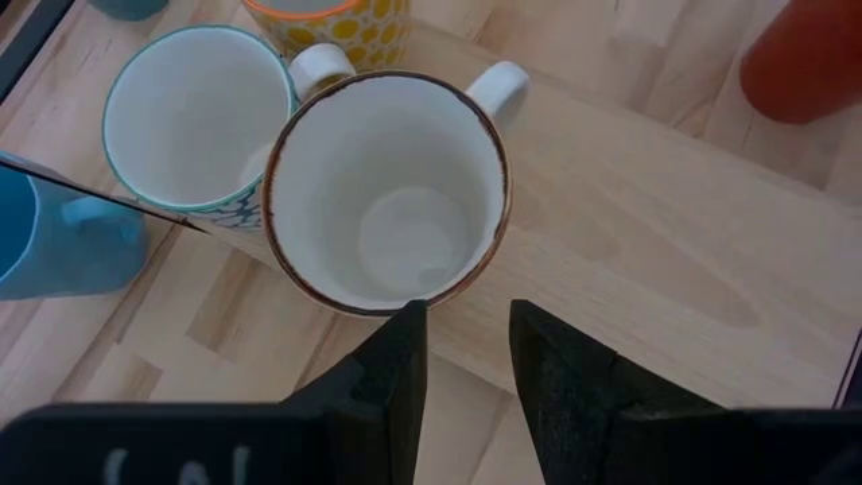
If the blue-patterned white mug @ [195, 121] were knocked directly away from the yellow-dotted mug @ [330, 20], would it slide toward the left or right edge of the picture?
left
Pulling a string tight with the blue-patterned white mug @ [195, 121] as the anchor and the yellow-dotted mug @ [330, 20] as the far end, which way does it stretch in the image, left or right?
right
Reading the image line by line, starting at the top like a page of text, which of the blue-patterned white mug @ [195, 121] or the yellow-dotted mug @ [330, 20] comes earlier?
the yellow-dotted mug
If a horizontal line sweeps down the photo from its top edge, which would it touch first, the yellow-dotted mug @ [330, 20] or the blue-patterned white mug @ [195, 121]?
the yellow-dotted mug
